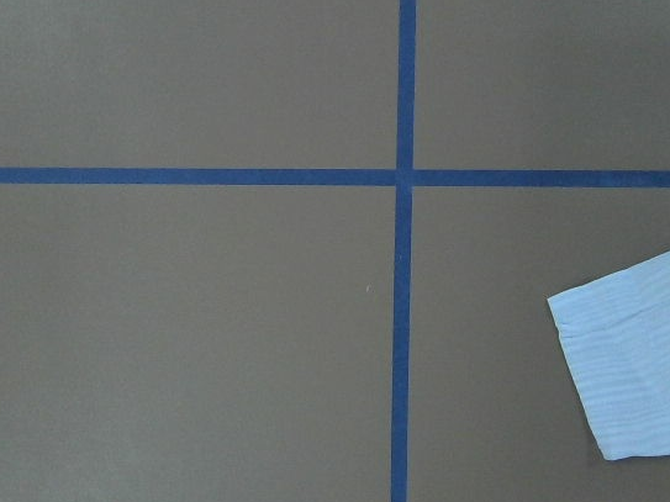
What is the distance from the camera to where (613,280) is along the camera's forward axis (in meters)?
0.344

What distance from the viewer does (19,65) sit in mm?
353

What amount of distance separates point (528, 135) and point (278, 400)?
0.723 ft

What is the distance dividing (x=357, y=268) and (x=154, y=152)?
14.4 cm

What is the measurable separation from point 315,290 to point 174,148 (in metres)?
0.123

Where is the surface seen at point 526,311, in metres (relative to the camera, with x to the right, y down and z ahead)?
(0.114, 0.036, 0.347)

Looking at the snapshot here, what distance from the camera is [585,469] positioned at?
350 millimetres

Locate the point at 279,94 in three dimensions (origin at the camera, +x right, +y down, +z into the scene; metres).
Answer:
(-0.034, -0.096, 0.348)

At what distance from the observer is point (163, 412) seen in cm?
35.7

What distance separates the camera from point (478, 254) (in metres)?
0.347

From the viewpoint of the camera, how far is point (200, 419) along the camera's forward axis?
1.170 ft

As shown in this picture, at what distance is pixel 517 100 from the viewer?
0.343m

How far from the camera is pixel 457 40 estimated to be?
0.343m

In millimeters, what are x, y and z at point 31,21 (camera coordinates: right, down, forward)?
(-190, -144, 352)

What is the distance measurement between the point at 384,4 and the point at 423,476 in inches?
11.29

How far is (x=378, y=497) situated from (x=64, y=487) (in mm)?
199

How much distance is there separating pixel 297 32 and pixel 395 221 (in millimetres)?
129

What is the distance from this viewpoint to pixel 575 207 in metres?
0.344
